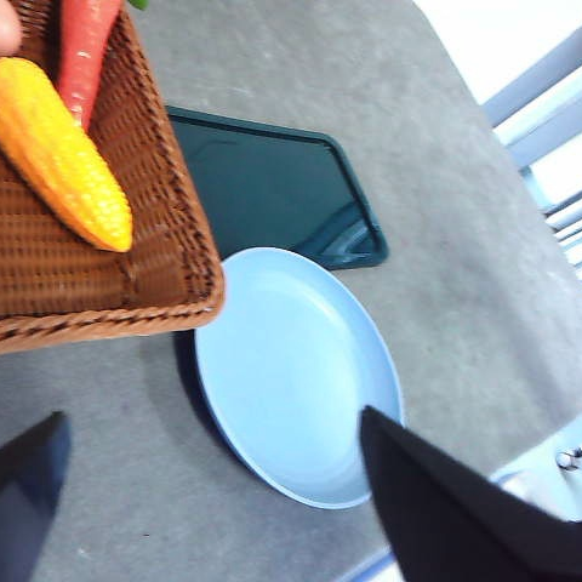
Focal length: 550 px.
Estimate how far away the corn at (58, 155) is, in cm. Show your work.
Real size ≈ 4.6 cm
Endpoints: (25, 179), (87, 136)
Size in the image = √((87 − 25)² + (179 − 136)²) = 75 px
Distance from the camera = focal length × real size / size in the image = 550 × 4.6 / 75 = 33.7 cm
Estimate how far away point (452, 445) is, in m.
0.516
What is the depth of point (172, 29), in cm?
56.1
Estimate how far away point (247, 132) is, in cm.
54.7
